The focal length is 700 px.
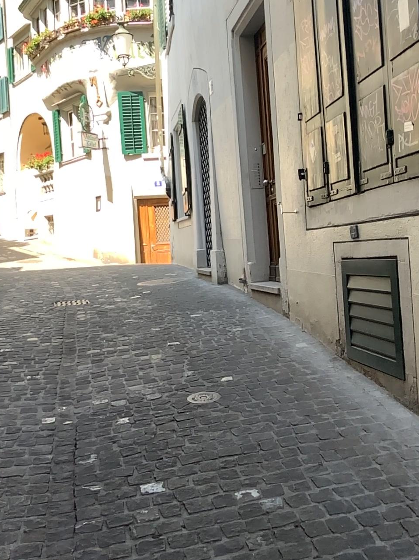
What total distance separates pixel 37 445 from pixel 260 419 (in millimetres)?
1106

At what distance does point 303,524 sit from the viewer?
2.54m

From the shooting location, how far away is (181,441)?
11.1ft

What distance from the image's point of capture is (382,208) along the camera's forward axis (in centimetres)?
367

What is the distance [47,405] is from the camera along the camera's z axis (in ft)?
13.3

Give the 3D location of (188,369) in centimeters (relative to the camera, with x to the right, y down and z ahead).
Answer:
(-13, 57, 452)

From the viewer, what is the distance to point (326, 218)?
460 centimetres

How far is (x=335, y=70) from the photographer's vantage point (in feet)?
13.5

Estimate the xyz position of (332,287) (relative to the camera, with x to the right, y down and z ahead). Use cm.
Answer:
(82, 5, 463)

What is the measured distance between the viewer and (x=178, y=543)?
249 cm

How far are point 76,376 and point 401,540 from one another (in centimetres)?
271

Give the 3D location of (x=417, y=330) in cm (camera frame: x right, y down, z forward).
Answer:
(100, 24, 334)

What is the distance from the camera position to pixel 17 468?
3205 millimetres

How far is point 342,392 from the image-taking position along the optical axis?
386 cm
